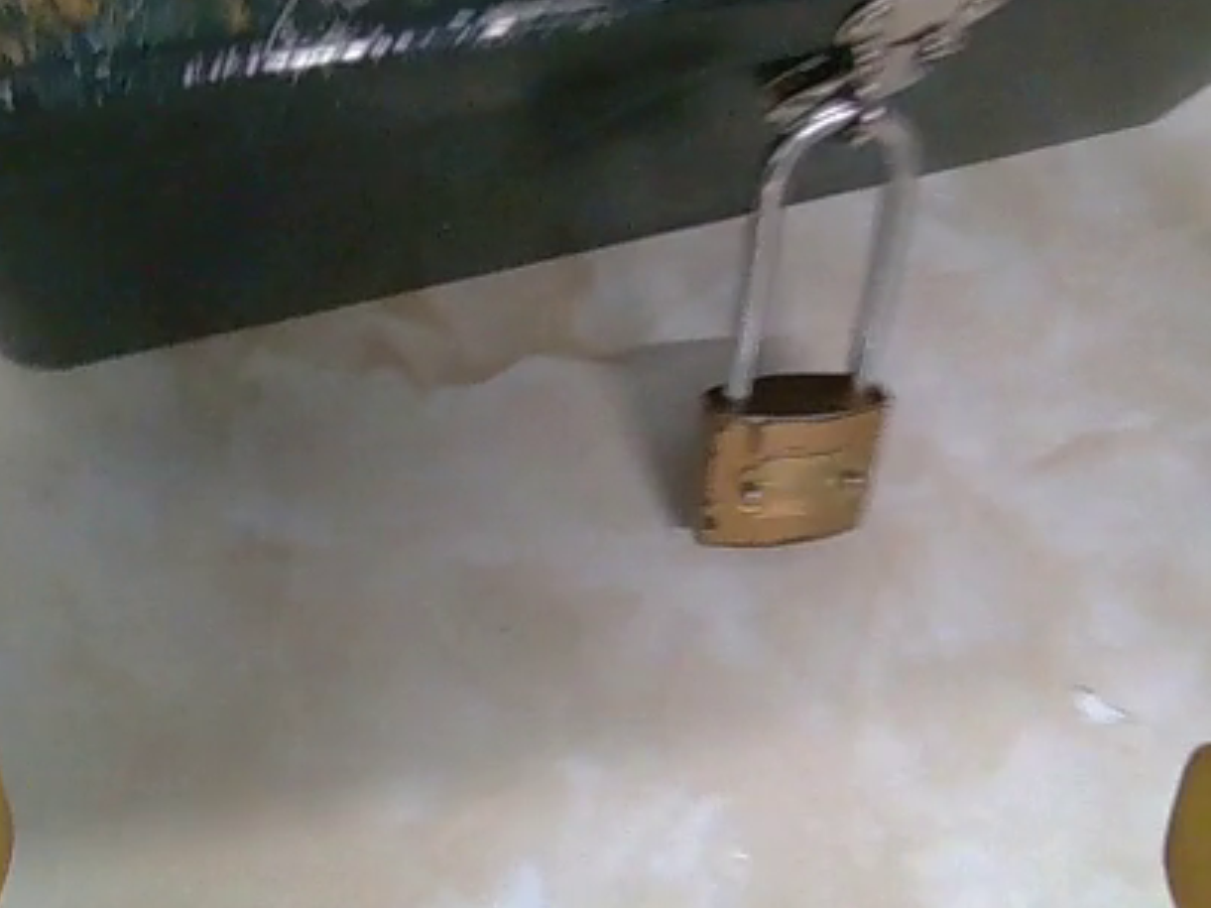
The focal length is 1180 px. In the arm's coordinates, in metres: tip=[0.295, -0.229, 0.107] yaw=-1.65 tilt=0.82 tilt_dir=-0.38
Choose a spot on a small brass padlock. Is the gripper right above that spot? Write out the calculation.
Small brass padlock: pixel (789, 462)
Going straight down, the gripper lands at: (406, 775)
Gap right in the picture ≈ 0.053 m
Gap up in the picture ≈ 0.047 m
Picture right, in the arm's axes = (cos(yaw), sin(yaw)) = (cos(-1.65), sin(-1.65)) = (-0.079, -0.997)
Picture up, in the arm's axes = (-sin(yaw), cos(yaw)) = (0.997, -0.079)
Move = gap right × picture right + gap up × picture up = 0.053 × (-0.079, -0.997) + 0.047 × (0.997, -0.079) = (0.043, -0.057) m
New position = tip + move = (0.295, -0.229) + (0.043, -0.057) = (0.338, -0.286) m
Distance to move = √(0.043² + (-0.057)²) = 0.071 m
Lined up (within 0.02 m)? 0.071 ≥ 0.02, so no
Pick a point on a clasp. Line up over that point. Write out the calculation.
Clasp: pixel (911, 28)
Going straight down, the gripper lands at: (406, 775)
Gap right in the picture ≈ 0.045 m
Gap up in the picture ≈ 0.089 m
Picture right, in the arm's axes = (cos(yaw), sin(yaw)) = (cos(-1.65), sin(-1.65)) = (-0.079, -0.997)
Picture up, in the arm's axes = (-sin(yaw), cos(yaw)) = (0.997, -0.079)
Move = gap right × picture right + gap up × picture up = 0.045 × (-0.079, -0.997) + 0.089 × (0.997, -0.079) = (0.085, -0.052) m
New position = tip + move = (0.295, -0.229) + (0.085, -0.052) = (0.380, -0.281) m
Distance to move = √(0.085² + (-0.052)²) = 0.100 m
Lined up to begin with (within 0.02 m)? 0.100 ≥ 0.02, so no
